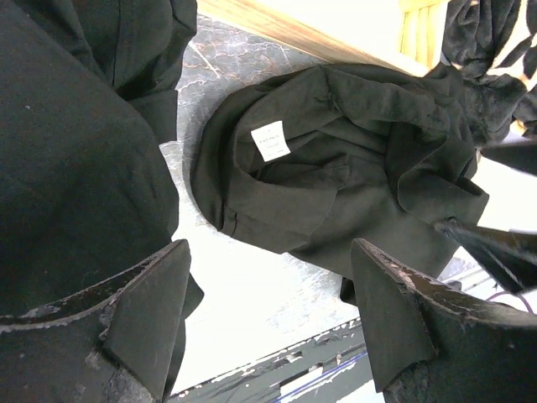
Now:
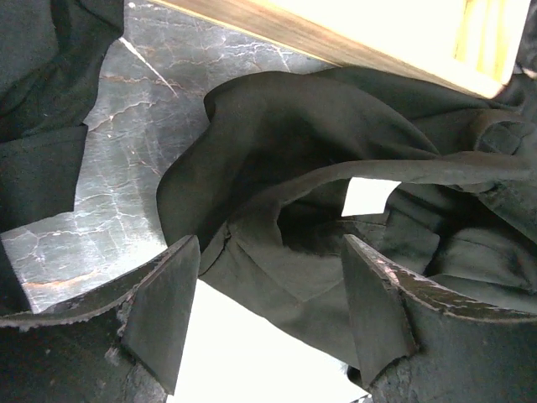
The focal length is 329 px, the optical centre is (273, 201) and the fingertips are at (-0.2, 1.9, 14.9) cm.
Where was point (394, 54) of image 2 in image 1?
[359, 48]
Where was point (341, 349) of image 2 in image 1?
[339, 265]
